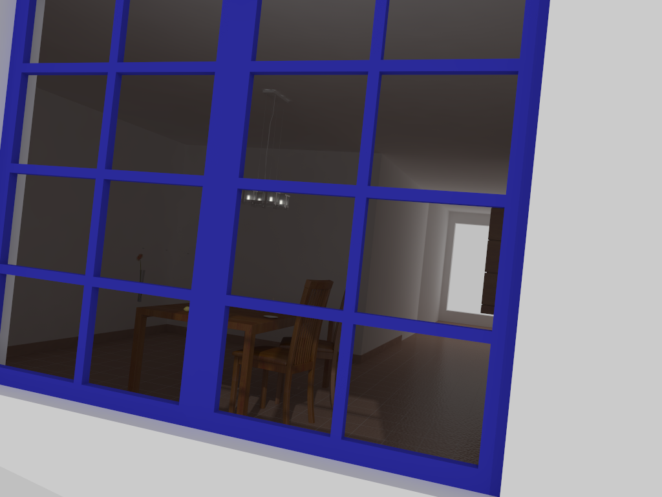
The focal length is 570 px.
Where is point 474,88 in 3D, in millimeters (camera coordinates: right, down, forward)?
(994, -1111, 3980)

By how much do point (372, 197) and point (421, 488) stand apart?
735 mm

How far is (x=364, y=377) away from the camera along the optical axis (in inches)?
237

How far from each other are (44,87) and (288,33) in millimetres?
3096

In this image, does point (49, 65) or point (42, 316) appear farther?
point (42, 316)

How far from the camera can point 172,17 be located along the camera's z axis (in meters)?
3.27

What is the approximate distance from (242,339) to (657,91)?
21.2ft

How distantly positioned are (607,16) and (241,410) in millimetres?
3143

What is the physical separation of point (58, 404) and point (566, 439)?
4.69 ft

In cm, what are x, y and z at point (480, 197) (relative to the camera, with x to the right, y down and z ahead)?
(37, -13, 143)

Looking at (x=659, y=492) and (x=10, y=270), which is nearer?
(x=659, y=492)

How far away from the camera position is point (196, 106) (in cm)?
539

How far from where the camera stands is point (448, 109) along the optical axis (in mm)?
4590

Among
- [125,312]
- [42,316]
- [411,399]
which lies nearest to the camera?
[411,399]

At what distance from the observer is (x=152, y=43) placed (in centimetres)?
374

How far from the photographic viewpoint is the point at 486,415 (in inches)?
55.1

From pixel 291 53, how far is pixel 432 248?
26.4ft

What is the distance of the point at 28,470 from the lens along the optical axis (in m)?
1.73

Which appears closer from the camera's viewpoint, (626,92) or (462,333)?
(626,92)

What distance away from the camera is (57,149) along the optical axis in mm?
5594

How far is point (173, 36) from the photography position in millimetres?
3578

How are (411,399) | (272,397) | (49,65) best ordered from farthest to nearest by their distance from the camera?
(411,399), (272,397), (49,65)

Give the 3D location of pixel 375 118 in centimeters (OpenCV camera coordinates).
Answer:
(12, -35, 153)
